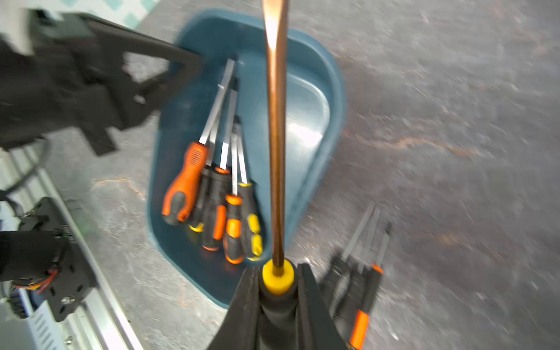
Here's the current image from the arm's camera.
Report the depth value at the spot at (386, 120). Use centimeters. Round it. Answer: 27
Work out how far the spot at (169, 148) is from the spot at (249, 215). Use centimeters. Round it. Answer: 11
How far into the scene is the spot at (114, 203), counting from the camera? Use centimeters. Round it. Answer: 33
is the spot at (498, 278) further away than 10cm from cam
True or false? Answer: true
From where the camera is, is the spot at (421, 139) the more distant one compared to the spot at (169, 148)? True or false? Answer: true
So how far away from us is the spot at (502, 329) in this picture? Use centimeters. Round it. Answer: 19
Please verify whether the lens is less than 10cm from the spot at (249, 215). True or false? Answer: false
